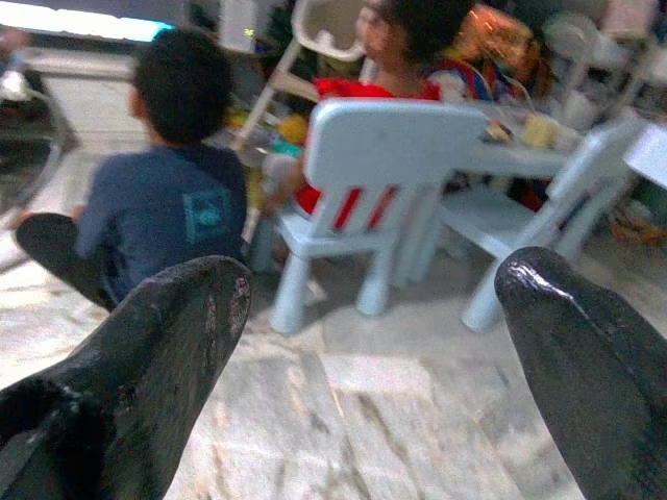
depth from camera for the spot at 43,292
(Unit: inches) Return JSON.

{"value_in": 40.7}

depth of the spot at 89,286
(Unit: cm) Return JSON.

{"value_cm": 96.9}

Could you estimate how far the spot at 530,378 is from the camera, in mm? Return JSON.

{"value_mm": 97}

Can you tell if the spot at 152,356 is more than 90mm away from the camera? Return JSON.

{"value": false}

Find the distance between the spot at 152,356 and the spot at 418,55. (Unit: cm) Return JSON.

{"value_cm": 83.5}

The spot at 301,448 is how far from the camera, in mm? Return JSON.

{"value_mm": 872}

